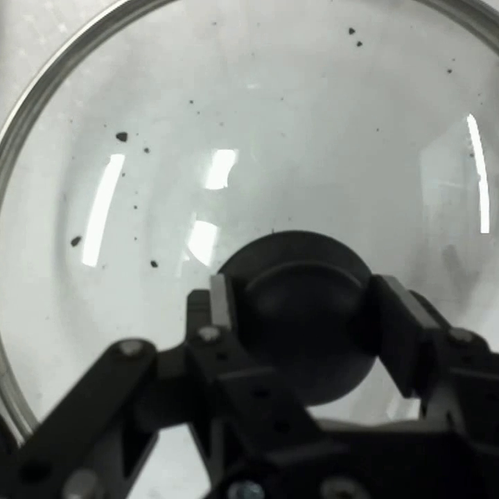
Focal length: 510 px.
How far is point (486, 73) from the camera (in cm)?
26.2
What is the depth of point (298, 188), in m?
0.279
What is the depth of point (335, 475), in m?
0.074
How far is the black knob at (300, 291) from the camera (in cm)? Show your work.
Real span ≈ 5.6 cm
Edge pixels: (284, 232), (331, 401)
Span in the image = √((331 − 284)² + (401 − 232)²) = 175 px
Depth = focal length × real span ÷ span in the image = 510 × 5.6 ÷ 175 = 16.3 cm
